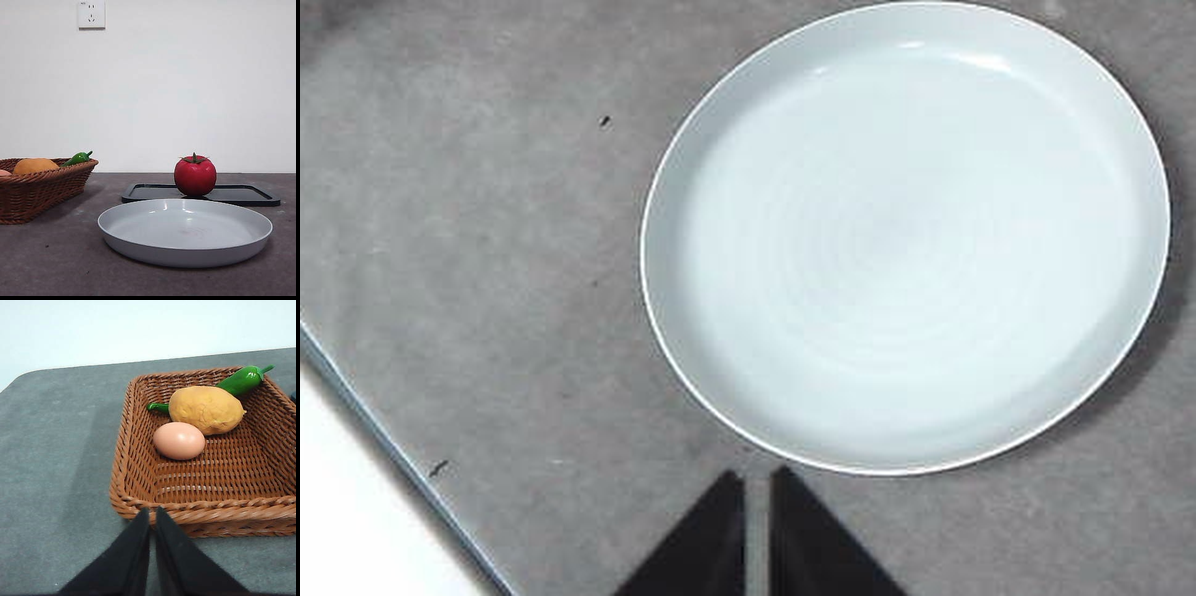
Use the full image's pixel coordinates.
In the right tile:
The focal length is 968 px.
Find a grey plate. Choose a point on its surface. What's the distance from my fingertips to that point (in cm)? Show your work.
Where the fingertips would meet: pixel (760, 500), depth ~ 12.3 cm
Grey plate: pixel (910, 229), depth ~ 35.5 cm
Ahead = object depth - fingertip depth = 35.5 - 12.3 = 23.2 cm
Right of the fingertips ~ 5.7 cm
Down from the fingertips ~ -4.4 cm
Straight-line distance = sqrt(ahead**2 + right**2 + down**2) = sqrt(23.2**2 + 5.7**2 + (-4.4)**2) = 24.3 cm
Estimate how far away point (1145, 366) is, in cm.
31.8
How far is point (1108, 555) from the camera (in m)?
0.298
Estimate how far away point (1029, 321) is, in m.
0.329
